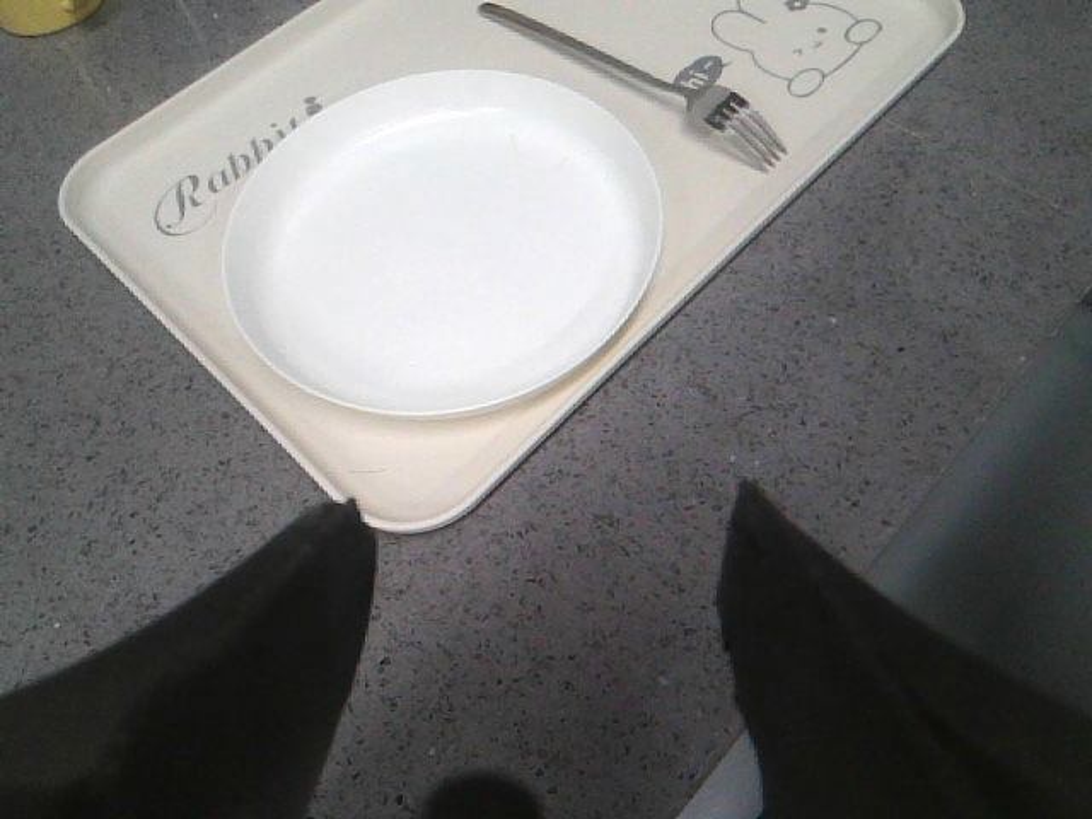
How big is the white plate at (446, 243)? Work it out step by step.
Real span: about 18.2 cm
Edge pixels: (226, 243), (659, 243)
Span in pixels = 659 - 226 = 433 px
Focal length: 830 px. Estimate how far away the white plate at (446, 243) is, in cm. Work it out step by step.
Distance = focal length * real span / span in pixels = 830 * 18.2 / 433 = 34.9 cm
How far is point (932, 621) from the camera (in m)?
0.27
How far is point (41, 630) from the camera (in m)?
0.30
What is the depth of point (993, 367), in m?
0.32
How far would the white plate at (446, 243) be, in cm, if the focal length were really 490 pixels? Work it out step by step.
Distance = focal length * real span / span in pixels = 490 * 18.2 / 433 = 20.6 cm
